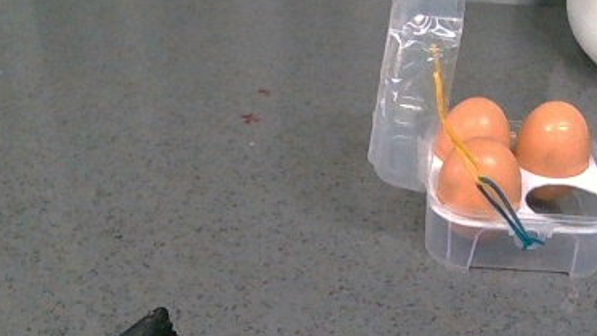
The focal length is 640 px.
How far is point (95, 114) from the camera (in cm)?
45.4
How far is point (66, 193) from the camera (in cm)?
36.9
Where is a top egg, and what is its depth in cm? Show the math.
Location: (552, 143)
Edge pixels: (517, 139), (589, 139)
Apparent span = 589 − 517 = 72 px
Real span ≈ 3.8 cm
Depth = focal length × real span / apparent span = 640 × 3.8 / 72 = 33.8 cm
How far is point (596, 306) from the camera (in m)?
0.307
